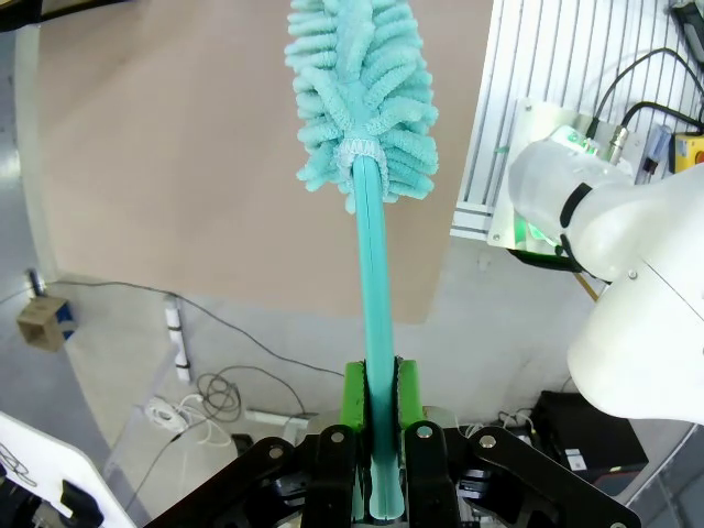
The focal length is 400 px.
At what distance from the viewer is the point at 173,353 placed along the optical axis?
1.69 meters

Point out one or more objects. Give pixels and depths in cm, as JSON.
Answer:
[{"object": "duster", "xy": [364, 99], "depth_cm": 13.9}]

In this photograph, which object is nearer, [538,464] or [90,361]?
[538,464]

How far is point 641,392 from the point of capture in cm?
26.8

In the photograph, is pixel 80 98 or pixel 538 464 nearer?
pixel 538 464

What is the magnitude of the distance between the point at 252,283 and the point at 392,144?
0.41 m

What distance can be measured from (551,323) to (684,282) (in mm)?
1430

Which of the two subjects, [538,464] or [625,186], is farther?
[625,186]

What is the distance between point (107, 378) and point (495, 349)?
2060mm

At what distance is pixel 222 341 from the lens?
5.512 feet

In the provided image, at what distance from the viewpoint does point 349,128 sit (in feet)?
0.46

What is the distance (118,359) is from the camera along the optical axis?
1.83m

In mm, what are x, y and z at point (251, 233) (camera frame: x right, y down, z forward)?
(-132, -46, 488)

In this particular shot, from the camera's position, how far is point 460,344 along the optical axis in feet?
5.21

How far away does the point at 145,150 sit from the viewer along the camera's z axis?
439mm

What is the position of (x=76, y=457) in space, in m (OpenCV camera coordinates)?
(-0.787, 0.523, 0.834)

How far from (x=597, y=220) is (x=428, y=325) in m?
1.23

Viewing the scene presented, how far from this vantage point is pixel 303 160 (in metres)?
0.44
